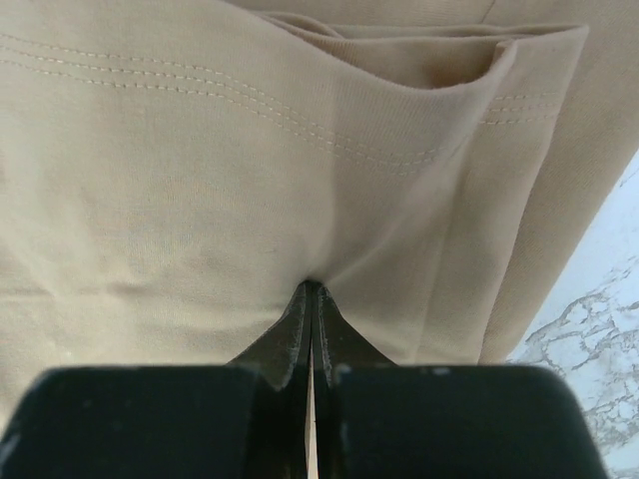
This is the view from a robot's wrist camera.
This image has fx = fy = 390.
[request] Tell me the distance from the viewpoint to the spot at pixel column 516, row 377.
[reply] I'd say 3.4 cm.
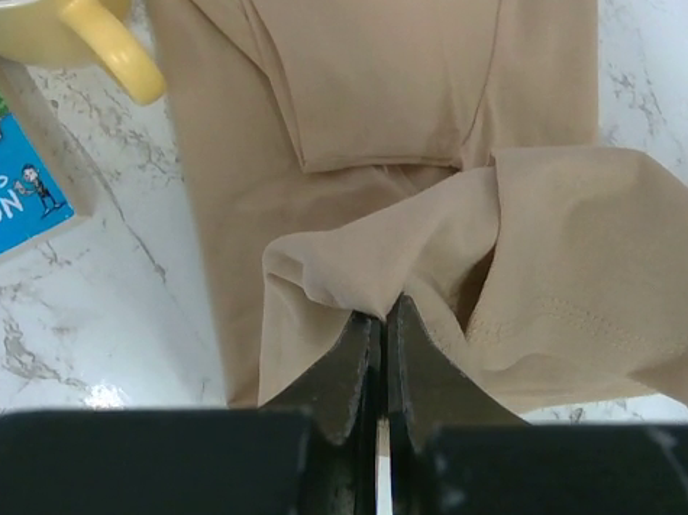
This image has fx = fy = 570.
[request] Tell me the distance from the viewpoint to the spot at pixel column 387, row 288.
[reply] I'd say 13.3 cm.
